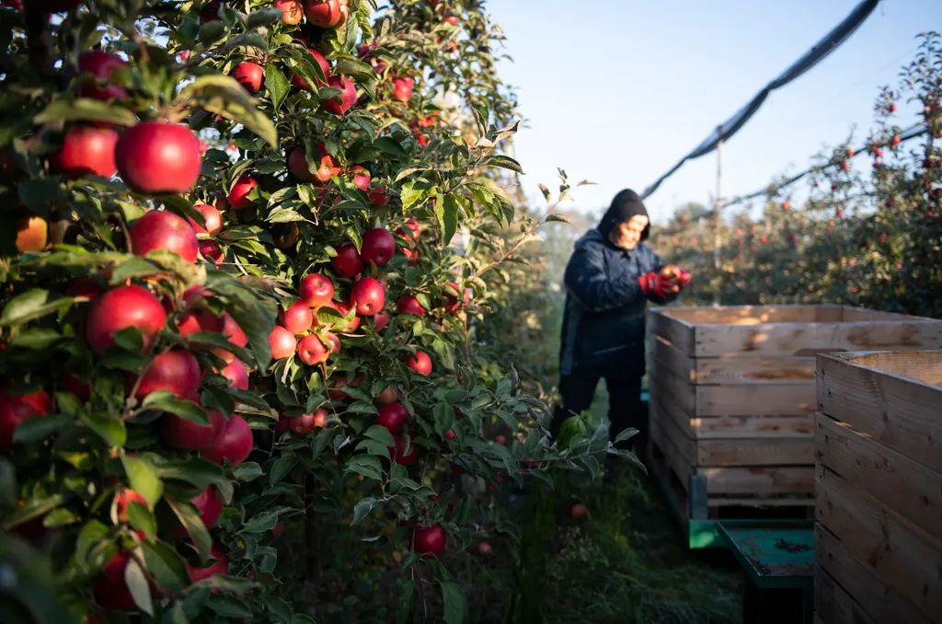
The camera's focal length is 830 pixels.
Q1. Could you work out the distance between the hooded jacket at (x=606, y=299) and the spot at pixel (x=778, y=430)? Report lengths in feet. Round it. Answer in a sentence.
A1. Taking depth into account, the hooded jacket at (x=606, y=299) and the spot at pixel (x=778, y=430) are 4ft apart.

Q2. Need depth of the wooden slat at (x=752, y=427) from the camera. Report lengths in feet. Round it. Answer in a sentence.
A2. The estimated depth of the wooden slat at (x=752, y=427) from the camera is 11ft.

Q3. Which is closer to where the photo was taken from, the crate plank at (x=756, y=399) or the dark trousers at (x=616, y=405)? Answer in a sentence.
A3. The nearer to the camera, of the crate plank at (x=756, y=399) and the dark trousers at (x=616, y=405), is the crate plank.

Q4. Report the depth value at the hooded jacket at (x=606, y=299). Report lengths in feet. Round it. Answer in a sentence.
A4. The distance between the lens and the hooded jacket at (x=606, y=299) is 13ft.

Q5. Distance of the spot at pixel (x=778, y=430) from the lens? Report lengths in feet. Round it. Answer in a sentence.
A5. The range from the camera to the spot at pixel (x=778, y=430) is 11ft.

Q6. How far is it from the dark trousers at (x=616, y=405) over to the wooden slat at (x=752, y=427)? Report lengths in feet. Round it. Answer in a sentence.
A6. The segment joining the dark trousers at (x=616, y=405) and the wooden slat at (x=752, y=427) has a length of 4ft.

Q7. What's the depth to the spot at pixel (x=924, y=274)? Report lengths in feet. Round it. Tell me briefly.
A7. The spot at pixel (x=924, y=274) is at a depth of 14ft.

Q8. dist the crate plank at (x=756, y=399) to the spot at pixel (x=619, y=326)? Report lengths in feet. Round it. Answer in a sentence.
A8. The crate plank at (x=756, y=399) and the spot at pixel (x=619, y=326) sit about 3ft from each other.

